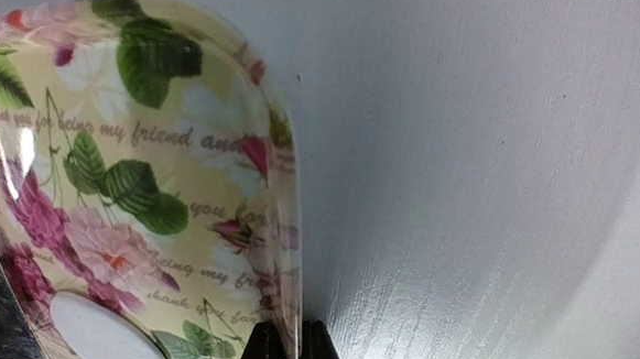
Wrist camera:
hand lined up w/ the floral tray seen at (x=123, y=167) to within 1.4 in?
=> No
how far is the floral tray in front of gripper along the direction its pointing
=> About 0.3 in
